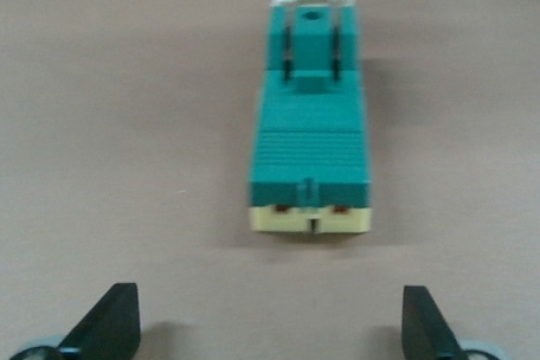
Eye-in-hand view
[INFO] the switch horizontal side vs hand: right
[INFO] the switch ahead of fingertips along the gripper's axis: 2 cm
